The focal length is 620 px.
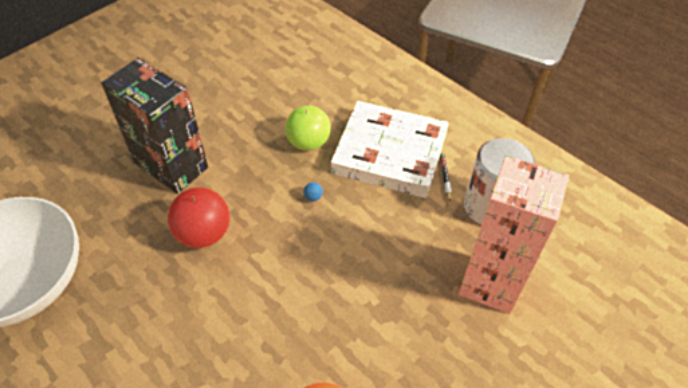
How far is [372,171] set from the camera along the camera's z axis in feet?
2.87

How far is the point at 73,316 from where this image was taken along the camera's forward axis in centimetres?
77.1

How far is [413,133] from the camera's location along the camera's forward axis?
3.012 feet

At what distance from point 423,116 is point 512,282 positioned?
0.35 m

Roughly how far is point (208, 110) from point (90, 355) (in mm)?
414

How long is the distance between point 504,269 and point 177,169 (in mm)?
455

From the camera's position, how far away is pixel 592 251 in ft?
2.73

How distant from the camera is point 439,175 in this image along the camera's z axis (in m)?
0.91

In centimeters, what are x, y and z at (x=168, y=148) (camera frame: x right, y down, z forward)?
(-23.3, -6.1, 81.1)

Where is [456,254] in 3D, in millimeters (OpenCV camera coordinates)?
(151, 80, 829)

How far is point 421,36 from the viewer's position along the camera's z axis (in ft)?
6.28

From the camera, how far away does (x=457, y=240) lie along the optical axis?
2.760 ft

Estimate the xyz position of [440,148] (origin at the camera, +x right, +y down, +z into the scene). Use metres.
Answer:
(0.142, -0.067, 0.906)

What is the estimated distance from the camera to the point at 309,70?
103.9cm

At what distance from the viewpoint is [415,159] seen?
0.89m
